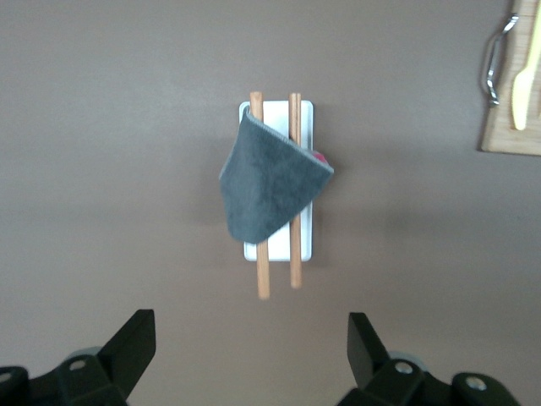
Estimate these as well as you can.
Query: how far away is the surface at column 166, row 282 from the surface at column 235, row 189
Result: 24.4 cm
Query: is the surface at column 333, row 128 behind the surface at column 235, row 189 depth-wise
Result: Yes
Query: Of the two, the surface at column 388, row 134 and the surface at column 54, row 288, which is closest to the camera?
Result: The surface at column 388, row 134
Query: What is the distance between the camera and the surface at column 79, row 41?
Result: 46.7 cm
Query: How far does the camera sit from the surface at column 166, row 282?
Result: 54.4 cm
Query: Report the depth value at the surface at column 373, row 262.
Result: 52.0 cm
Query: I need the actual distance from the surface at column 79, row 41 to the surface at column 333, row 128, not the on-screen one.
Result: 38.8 cm
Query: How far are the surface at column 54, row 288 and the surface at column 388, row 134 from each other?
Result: 60.1 cm
